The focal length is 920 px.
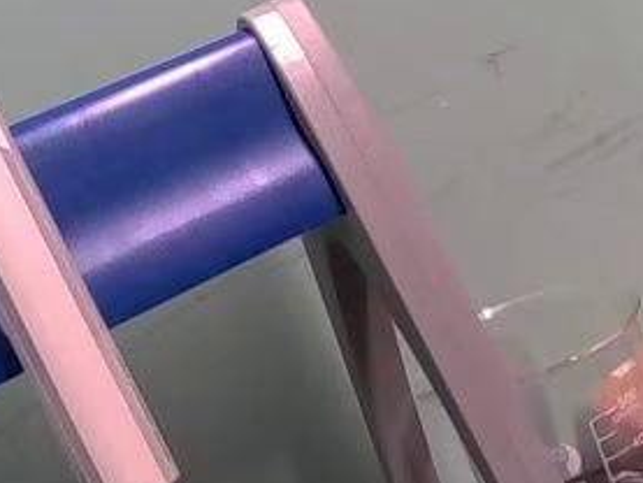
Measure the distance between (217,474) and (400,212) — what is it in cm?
21.3

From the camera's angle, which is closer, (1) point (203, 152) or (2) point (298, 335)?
(1) point (203, 152)

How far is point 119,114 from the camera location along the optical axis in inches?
10.74

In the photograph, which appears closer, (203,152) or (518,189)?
(203,152)

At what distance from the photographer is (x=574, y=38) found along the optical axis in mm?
523

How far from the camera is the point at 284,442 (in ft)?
1.53

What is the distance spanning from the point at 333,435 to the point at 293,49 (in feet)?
0.80

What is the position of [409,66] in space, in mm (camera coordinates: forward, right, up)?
(487, 47, 93)

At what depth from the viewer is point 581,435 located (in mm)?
405

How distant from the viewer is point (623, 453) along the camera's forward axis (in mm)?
410

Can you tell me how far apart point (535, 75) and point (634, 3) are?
0.268ft

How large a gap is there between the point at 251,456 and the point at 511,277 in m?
0.18

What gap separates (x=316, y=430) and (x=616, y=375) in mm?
155

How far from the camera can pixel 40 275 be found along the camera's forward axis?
9.47 inches

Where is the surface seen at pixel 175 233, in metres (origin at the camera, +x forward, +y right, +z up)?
(0.272, -0.043, 0.002)

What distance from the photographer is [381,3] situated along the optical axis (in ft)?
1.57

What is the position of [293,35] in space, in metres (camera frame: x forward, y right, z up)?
(0.296, -0.009, 0.066)

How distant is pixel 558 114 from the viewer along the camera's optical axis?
52.3cm

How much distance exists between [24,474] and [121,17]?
0.22m

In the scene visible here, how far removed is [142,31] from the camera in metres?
0.44
